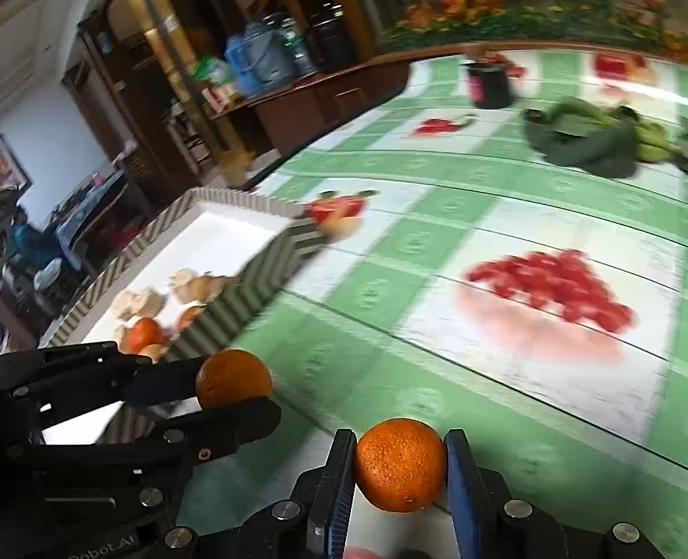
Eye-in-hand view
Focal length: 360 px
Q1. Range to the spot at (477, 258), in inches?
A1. 8.2

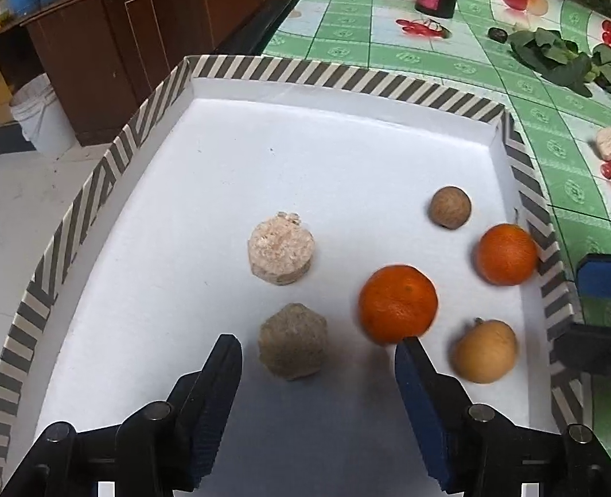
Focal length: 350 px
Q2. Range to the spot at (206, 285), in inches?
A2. 6.2

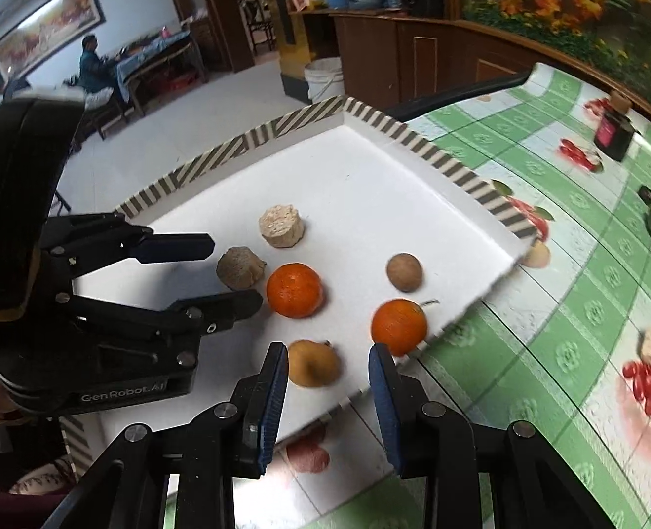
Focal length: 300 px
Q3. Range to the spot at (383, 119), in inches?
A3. 9.7

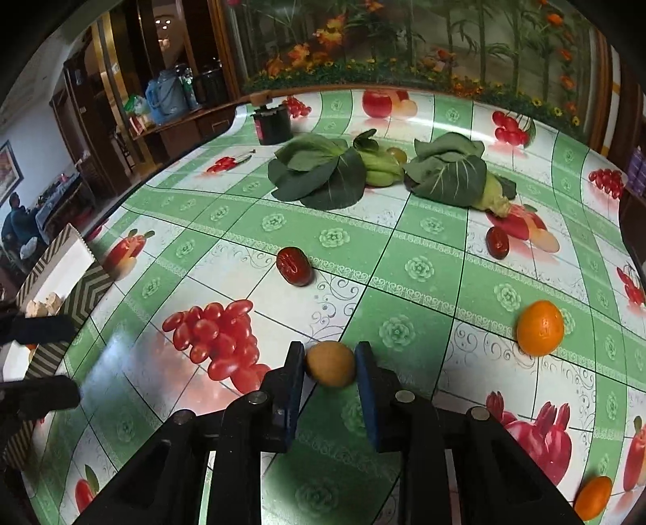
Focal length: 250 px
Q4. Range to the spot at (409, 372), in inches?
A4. 4.8

